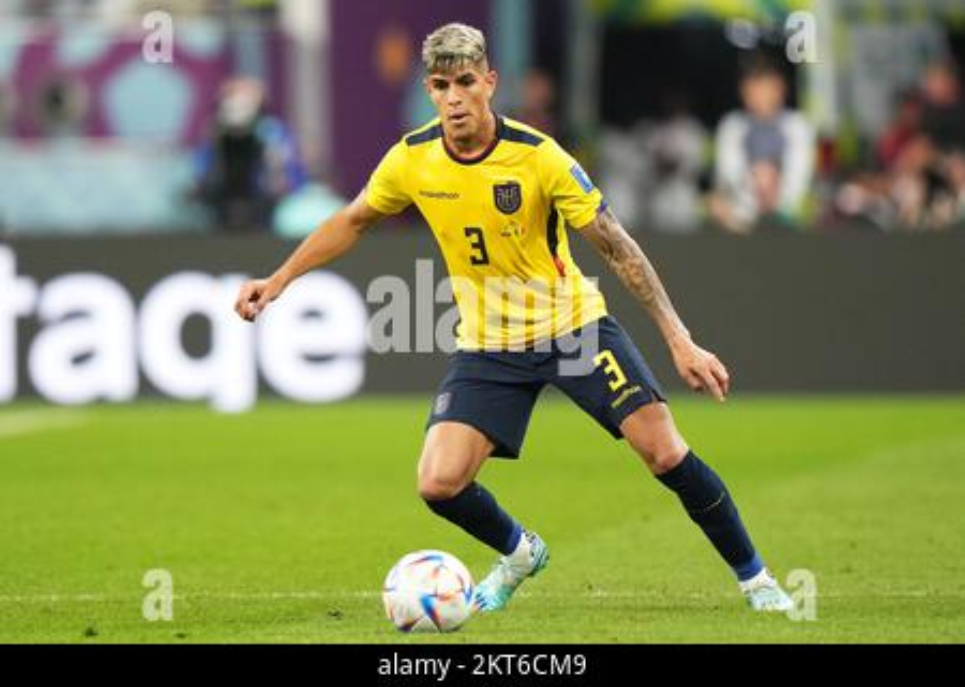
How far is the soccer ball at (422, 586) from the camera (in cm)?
908.6
